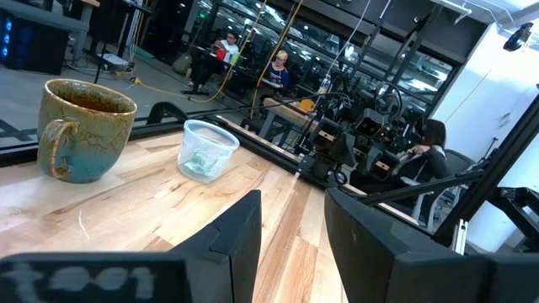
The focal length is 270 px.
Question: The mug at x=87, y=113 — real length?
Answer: I'd guess 136 millimeters.

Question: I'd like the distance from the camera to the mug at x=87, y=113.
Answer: The depth is 301 millimeters.

